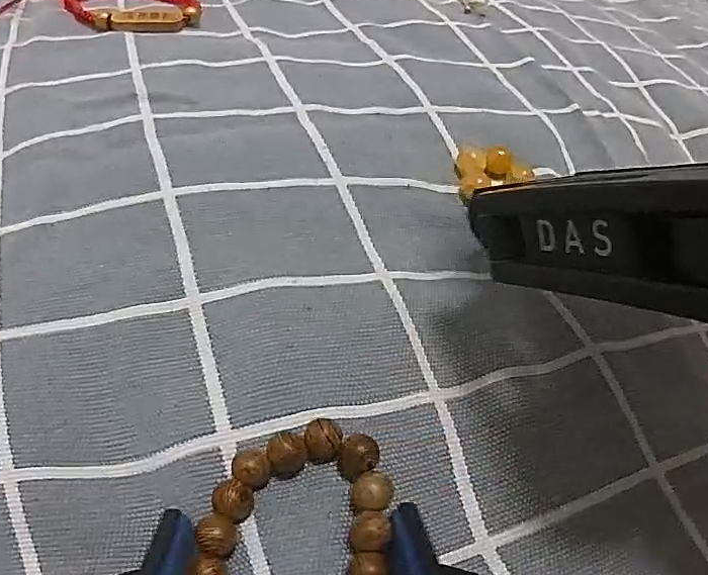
Question: Identify whichever of the spot at pixel [540, 218] and the spot at pixel [446, 272] lies farther from the camera.
Answer: The spot at pixel [446, 272].

Question: Report the point-to-point distance between the spot at pixel [540, 218] and the spot at pixel [283, 389].
Answer: Approx. 65 mm.

Question: I need to know which of the spot at pixel [464, 48] and the spot at pixel [63, 484] is farther from the camera.
Answer: The spot at pixel [464, 48].

Question: In this photo, does the spot at pixel [283, 389] lie less than 320 mm from the point the shot was taken from?
Answer: Yes.

Question: The spot at pixel [693, 8] and the spot at pixel [456, 333]: which is further from the camera?
Answer: The spot at pixel [693, 8].

